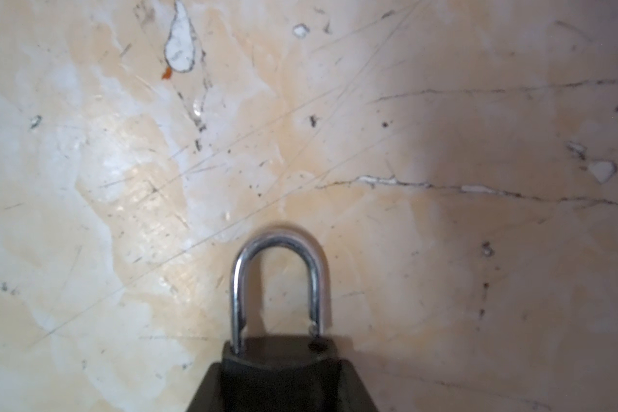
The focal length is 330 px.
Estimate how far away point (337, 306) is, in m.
0.095
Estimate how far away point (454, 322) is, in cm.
9.5
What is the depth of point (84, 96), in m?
0.092
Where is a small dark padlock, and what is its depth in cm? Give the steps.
Pixel: (279, 380)
Opposite edges: (224, 344), (334, 344)
Size in pixels = 334 − 224 = 110 px
Real size ≈ 3.1 cm
Depth = focal length × real size ÷ size in pixels = 330 × 3.1 ÷ 110 = 9.3 cm
